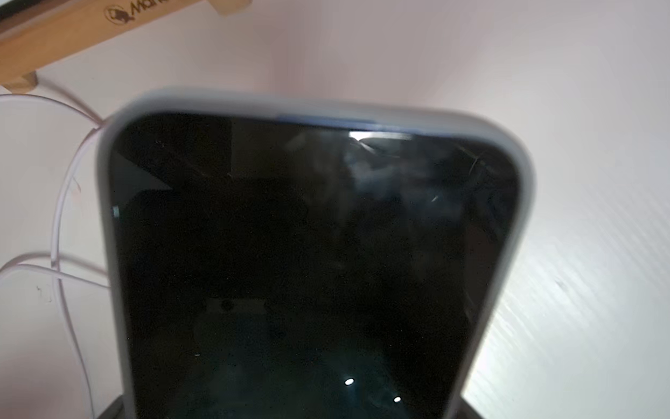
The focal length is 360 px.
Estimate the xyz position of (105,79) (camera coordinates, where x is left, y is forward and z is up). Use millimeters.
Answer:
(146, 212, 77)

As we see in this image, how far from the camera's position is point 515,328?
203 mm

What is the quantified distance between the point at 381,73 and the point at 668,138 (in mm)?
127

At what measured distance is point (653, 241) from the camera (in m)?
0.190

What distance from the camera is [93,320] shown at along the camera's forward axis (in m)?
0.237

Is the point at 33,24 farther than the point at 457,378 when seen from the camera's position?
Yes

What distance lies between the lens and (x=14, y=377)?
255 mm

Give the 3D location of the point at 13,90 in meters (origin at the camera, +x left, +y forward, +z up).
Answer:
(0.219, 0.216, 0.076)

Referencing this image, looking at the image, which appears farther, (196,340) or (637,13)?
(637,13)

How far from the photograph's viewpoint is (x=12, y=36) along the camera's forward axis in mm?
151

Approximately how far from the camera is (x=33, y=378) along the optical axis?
0.252m

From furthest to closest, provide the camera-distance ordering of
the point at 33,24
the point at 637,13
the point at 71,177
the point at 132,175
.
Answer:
the point at 71,177 → the point at 637,13 → the point at 33,24 → the point at 132,175

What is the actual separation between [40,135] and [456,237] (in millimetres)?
278

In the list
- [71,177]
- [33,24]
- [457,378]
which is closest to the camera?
[457,378]

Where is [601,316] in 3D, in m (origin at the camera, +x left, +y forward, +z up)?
(-0.127, 0.197, -0.048)

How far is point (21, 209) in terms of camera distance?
233mm

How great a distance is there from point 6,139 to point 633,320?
1.272 feet

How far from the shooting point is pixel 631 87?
182mm

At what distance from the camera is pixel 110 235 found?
64 mm

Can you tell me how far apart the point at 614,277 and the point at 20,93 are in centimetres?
36.2

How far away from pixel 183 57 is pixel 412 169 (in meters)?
0.190

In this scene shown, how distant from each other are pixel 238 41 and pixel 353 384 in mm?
181

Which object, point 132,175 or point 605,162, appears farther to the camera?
point 605,162
